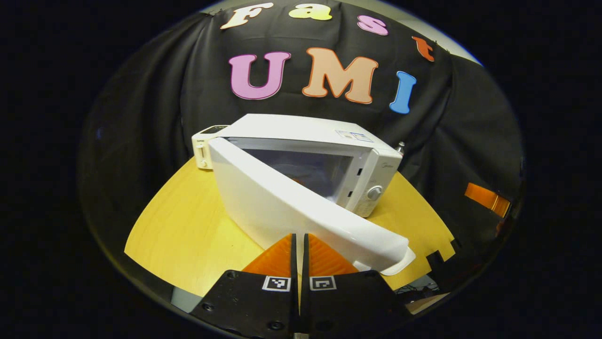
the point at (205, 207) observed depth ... 15 inches
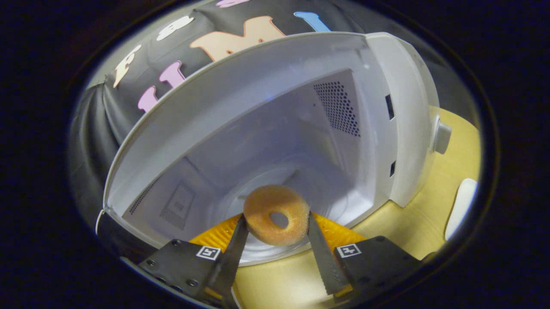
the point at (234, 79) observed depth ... 2 inches
